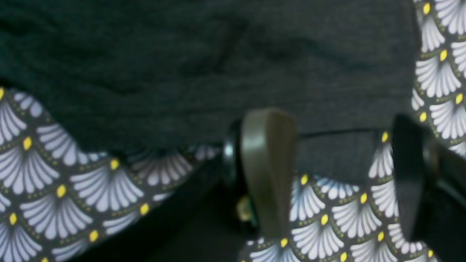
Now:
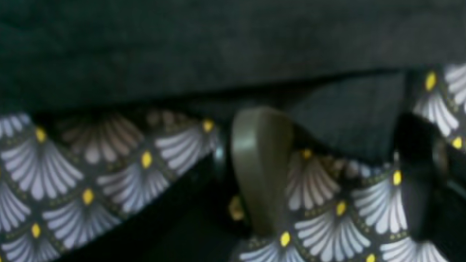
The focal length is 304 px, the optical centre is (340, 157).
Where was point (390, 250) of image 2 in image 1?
[357, 249]
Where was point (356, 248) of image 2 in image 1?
[333, 248]
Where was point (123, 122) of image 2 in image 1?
[176, 156]
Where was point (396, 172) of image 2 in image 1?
[363, 194]
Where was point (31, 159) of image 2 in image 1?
[100, 181]
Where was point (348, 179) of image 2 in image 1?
[330, 199]
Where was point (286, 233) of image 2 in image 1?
[285, 237]
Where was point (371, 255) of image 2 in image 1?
[344, 253]
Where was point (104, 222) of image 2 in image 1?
hidden
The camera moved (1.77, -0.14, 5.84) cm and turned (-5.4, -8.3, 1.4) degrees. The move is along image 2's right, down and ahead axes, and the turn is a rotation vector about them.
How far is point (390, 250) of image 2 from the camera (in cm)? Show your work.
In image 1: (357, 249)
Lens distortion: small
With the camera's turn undone = (357, 249) rotated by (5.4, 8.3, -1.4) degrees = (403, 219)
Disparity in y = 219 - 250 = -31 px
Pixels from centre = 219 - 157 = 62 px
Depth = (focal length × move down - pixels from centre × move ahead) / disparity = (304 × (-0.14) - 62 × 5.84) / (-31) = (-42.56 - 362.08) / (-31) = -404.64 / (-31) = 13.1 cm
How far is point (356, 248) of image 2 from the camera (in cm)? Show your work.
In image 1: (333, 248)
Lens distortion: small
With the camera's turn undone = (333, 248) rotated by (5.4, 8.3, -1.4) degrees = (379, 218)
Disparity in y = 218 - 248 = -30 px
Pixels from centre = 218 - 157 = 61 px
Depth = (focal length × move down - pixels from centre × move ahead) / disparity = (304 × (-0.14) - 61 × 5.84) / (-30) = (-42.56 - 356.24) / (-30) = -398.8 / (-30) = 13.3 cm
